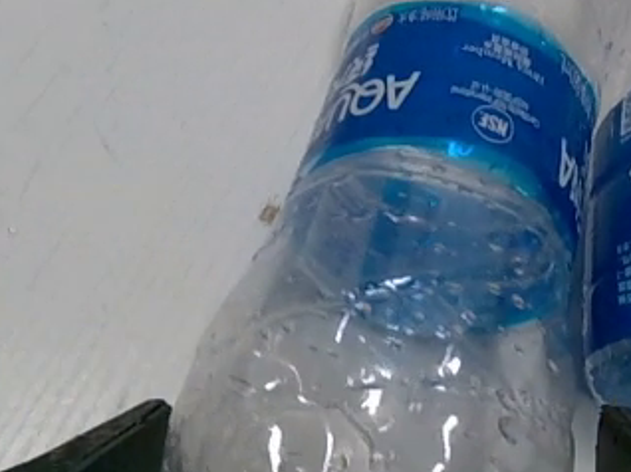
How much distance separates the camera from point (308, 40)? Tell me briefly.
8 inches from the camera.

What's the distance to point (129, 385) from the camera position? Answer in a sentence.
Its depth is about 6 inches.

Estimate how far point (4, 375) lies from point (582, 409) in the physical scene. Answer in a sentence.
My estimate is 5 inches.

How far is point (387, 62) away from point (542, 86)? Tell me briefly.
About 1 inch apart.

Work out how far point (4, 375) is from the camera's viewpoint. Tell me briefly.
6 inches.

What depth would a depth sensor at the camera report for point (306, 459)? Answer in a sentence.
It's roughly 4 inches from the lens.

Point (582, 409) is how far from the camera? Answer in a sentence.
The camera is 7 inches from point (582, 409).

